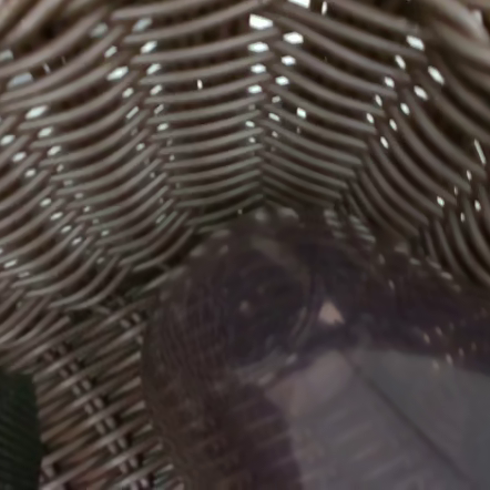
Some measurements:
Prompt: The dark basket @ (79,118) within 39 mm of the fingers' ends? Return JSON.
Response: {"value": false}

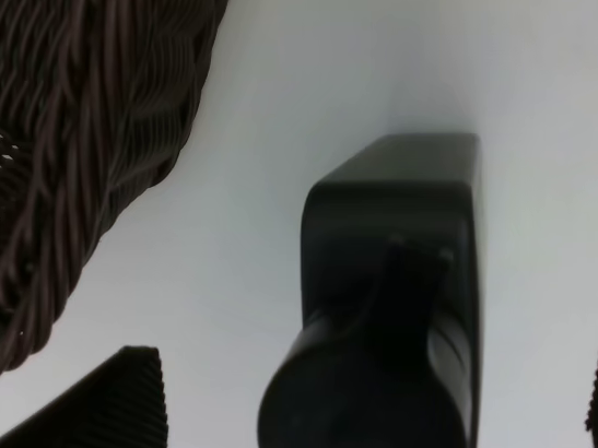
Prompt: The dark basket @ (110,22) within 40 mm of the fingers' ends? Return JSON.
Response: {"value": false}

